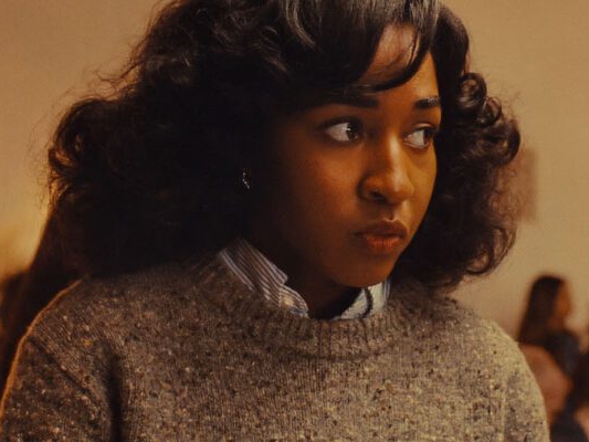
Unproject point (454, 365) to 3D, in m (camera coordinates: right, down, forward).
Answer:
(0.15, 0.14, 1.17)

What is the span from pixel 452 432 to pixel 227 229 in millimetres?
277

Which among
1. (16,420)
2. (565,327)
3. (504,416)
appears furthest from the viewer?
(565,327)

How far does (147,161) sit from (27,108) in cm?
387

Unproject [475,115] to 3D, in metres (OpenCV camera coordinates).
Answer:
(0.17, -0.10, 1.16)

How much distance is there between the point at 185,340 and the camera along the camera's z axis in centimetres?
107

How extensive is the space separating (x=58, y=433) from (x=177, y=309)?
0.16 m

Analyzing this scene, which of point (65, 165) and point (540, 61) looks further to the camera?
point (540, 61)

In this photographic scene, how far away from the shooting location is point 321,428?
1071 millimetres

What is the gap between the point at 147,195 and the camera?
3.56 ft

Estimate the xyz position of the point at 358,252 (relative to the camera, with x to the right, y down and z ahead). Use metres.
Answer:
(0.05, 0.03, 1.01)

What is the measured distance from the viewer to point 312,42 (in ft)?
3.25

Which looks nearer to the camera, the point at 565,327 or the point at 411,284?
the point at 411,284

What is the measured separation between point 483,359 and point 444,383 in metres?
0.06

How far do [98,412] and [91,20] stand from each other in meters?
4.06

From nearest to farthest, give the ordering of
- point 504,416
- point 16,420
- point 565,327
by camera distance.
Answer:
1. point 16,420
2. point 504,416
3. point 565,327

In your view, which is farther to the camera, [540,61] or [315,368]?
[540,61]

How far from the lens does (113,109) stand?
1099 millimetres

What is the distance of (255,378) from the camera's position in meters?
1.07

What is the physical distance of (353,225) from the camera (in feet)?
3.29

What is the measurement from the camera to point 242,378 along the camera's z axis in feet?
3.51

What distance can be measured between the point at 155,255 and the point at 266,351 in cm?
14

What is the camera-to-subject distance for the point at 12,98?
189 inches
